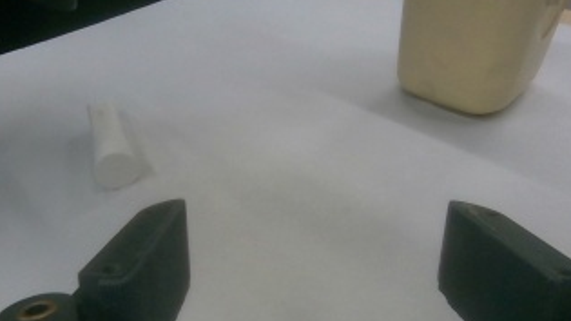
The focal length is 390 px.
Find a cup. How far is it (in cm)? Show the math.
Position in the image: (475, 42)
Edges: (399, 48), (548, 48)
Size in pixels = 548 − 399 = 149 px
Physical size ≈ 9.6 cm
Distance from the camera = focal length × physical size / size in pixels = 390 × 9.6 / 149 = 25.1 cm
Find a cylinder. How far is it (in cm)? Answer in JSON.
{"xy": [113, 147], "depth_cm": 25.0}
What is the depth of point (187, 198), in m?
0.246
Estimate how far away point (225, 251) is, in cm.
21.4
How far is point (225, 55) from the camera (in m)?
0.385
